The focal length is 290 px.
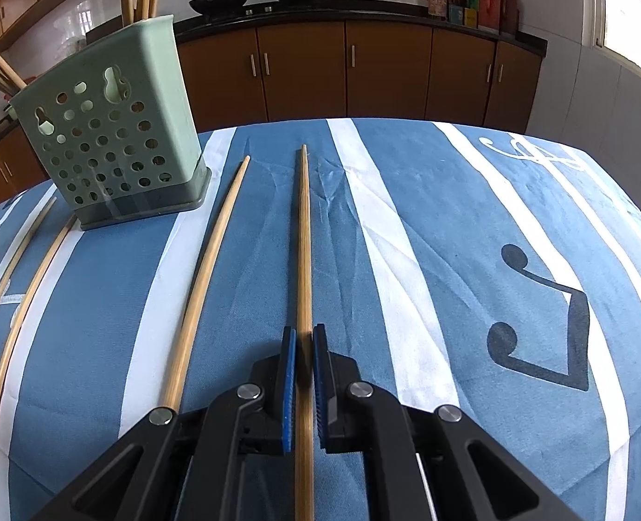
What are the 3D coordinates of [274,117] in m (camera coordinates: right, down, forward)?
(-0.210, -0.683, 1.236)

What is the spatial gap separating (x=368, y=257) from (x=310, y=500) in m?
0.129

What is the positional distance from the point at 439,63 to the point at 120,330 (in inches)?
59.77

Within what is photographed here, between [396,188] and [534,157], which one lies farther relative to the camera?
[534,157]

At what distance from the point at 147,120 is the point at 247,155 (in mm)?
115

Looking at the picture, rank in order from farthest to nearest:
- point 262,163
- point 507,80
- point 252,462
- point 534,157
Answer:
point 507,80
point 534,157
point 262,163
point 252,462

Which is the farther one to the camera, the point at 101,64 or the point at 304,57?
the point at 304,57

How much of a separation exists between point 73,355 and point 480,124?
178.6 centimetres

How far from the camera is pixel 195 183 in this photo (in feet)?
0.641

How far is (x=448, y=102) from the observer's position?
3.978ft

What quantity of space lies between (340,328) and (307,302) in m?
0.020

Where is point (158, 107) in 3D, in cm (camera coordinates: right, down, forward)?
(-9.7, -9.4, 13.6)

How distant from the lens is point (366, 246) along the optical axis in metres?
0.170

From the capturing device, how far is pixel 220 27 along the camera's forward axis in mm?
853

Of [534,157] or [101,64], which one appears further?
[534,157]

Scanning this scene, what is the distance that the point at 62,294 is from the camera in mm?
146

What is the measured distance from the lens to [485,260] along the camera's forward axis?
16.2cm

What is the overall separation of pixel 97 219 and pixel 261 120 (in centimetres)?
123.0

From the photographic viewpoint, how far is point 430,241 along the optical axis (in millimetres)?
173

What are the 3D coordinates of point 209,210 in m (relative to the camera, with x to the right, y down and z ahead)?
(-0.081, -0.037, 0.198)

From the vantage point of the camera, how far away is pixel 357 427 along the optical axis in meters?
0.063

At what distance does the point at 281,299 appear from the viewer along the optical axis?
146mm

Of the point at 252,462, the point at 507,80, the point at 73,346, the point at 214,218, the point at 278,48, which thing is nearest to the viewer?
the point at 252,462
